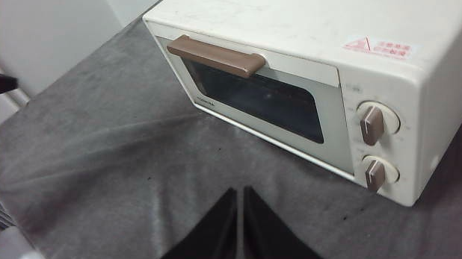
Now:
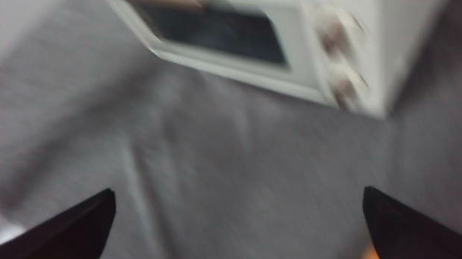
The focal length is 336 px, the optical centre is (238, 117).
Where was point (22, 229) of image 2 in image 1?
[43, 258]
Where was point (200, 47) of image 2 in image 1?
[240, 107]
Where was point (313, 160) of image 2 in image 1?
[338, 238]
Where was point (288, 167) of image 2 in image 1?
[311, 240]
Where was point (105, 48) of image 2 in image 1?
[150, 93]
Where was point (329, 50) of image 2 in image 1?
[367, 136]
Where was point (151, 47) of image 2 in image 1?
[193, 99]
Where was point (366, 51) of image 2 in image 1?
[403, 142]
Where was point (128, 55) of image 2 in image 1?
[170, 103]
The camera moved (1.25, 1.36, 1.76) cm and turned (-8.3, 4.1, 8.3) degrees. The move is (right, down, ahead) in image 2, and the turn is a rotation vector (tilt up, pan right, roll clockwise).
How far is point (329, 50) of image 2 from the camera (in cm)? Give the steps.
In image 1: (367, 136)
Lens distortion: small
With the camera's turn undone = (367, 136) rotated by (8.3, -4.1, -8.3) degrees = (339, 71)
Shift in y = 71 − 50 = 21 px
Pixels from centre = 71 − 117 = -46 px
Depth = (focal length × move down − pixels from centre × move ahead) ÷ shift = (336 × 1.36 − (-46) × 1.76) ÷ 21 = (456.96 − (-80.96)) ÷ 21 = 537.92 ÷ 21 = 25.6 cm
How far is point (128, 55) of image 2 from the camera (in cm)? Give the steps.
In image 1: (170, 103)
Lens distortion: small
With the camera's turn undone = (170, 103) rotated by (8.3, -4.1, -8.3) degrees = (138, 65)
Shift in x = 138 − 128 = 10 px
Pixels from centre = 138 − 238 = -100 px
Depth = (focal length × move right − pixels from centre × move ahead) ÷ shift = (336 × 1.25 − (-100) × 1.76) ÷ 10 = (420 − (-176)) ÷ 10 = 596 ÷ 10 = 59.6 cm
